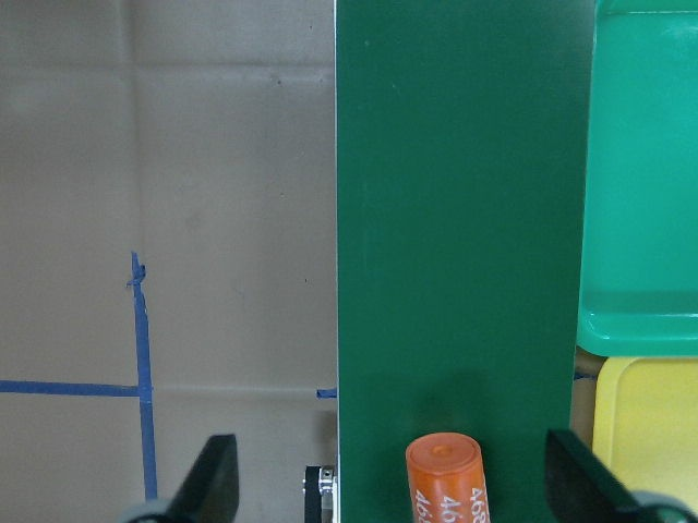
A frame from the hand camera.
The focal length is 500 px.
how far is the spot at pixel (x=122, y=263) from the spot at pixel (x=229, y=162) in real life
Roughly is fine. approx. 5in
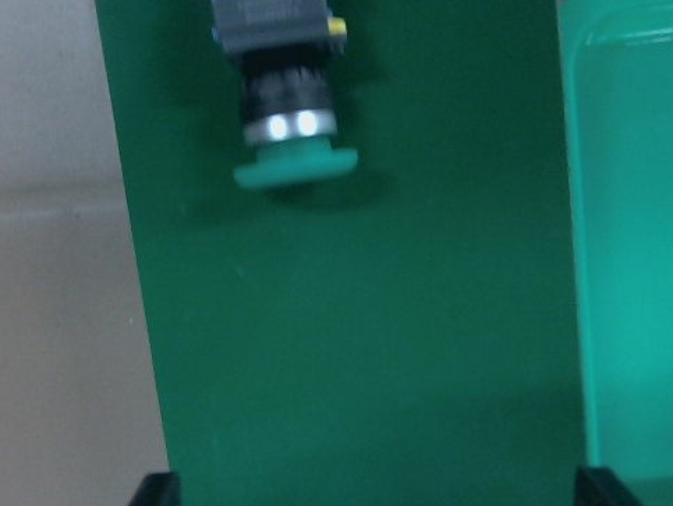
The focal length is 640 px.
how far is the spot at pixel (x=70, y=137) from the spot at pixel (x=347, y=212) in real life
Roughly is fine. approx. 6in
